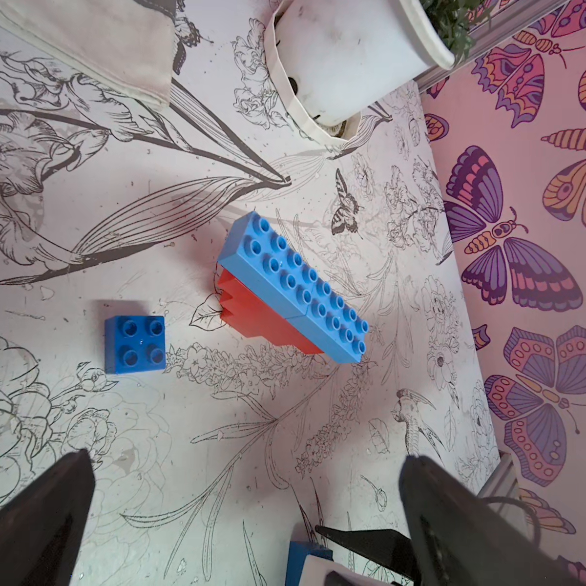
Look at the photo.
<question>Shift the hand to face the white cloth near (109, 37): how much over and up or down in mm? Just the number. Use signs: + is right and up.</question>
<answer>-101, 133</answer>
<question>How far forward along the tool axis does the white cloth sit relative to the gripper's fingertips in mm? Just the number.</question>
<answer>229</answer>
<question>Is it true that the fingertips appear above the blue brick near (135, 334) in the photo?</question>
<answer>no</answer>
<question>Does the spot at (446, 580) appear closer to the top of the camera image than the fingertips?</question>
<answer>no</answer>
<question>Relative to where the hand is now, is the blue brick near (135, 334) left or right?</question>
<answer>left</answer>
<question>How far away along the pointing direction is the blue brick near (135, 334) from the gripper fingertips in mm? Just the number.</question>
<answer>98</answer>
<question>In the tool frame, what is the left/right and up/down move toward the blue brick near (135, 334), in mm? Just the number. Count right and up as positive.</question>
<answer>-66, -22</answer>
